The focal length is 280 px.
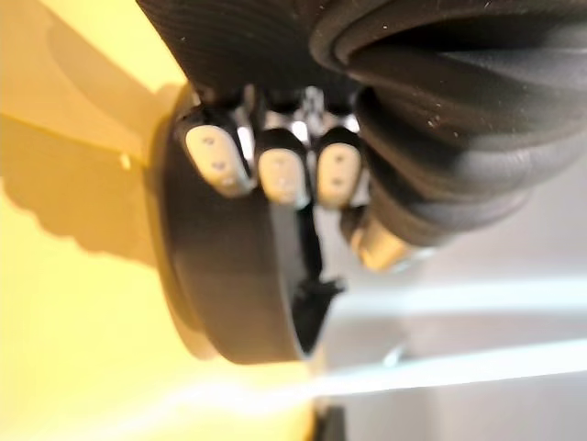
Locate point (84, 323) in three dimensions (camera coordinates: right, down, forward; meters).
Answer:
(-0.049, 0.021, 0.062)

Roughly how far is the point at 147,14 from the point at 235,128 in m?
0.031

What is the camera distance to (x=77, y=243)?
0.063 m

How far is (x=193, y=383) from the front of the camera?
0.330ft

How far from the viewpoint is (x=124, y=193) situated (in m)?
0.079

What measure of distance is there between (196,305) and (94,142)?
6.0 centimetres

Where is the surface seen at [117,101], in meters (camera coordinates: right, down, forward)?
(-0.054, -0.037, 0.081)

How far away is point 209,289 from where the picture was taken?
99 mm

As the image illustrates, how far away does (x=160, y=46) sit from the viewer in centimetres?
10.3

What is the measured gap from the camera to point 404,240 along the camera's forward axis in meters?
0.077

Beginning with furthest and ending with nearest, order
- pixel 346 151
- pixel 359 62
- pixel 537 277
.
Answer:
pixel 537 277 → pixel 346 151 → pixel 359 62

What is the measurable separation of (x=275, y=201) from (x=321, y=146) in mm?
27

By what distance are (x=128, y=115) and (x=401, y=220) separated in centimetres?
8.6

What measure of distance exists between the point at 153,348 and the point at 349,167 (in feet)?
0.268

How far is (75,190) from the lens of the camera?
65 millimetres

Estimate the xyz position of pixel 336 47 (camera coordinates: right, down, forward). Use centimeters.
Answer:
(0.6, -3.5, 5.3)

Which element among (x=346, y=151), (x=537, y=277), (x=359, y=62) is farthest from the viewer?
(x=537, y=277)

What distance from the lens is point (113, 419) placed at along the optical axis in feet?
0.218

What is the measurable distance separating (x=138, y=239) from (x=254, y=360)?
0.071 meters

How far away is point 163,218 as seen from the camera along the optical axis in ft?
0.306

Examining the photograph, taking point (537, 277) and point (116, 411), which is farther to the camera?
point (537, 277)

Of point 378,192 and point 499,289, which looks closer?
point 378,192
